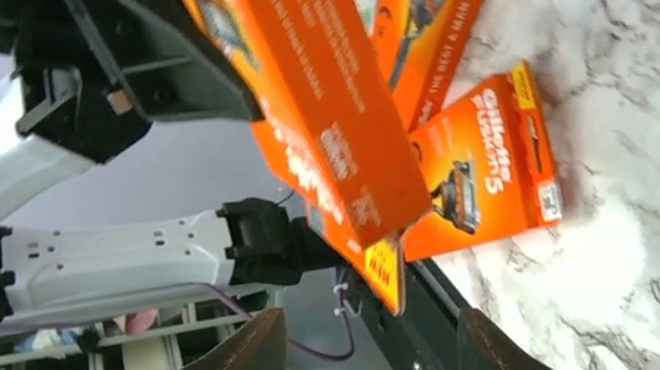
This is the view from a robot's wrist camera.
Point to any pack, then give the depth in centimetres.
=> [289, 49], 13 cm
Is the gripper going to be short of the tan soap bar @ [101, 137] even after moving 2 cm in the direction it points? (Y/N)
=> I don't see any tan soap bar in this image.
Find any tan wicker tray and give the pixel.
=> The camera can't see the tan wicker tray from here.
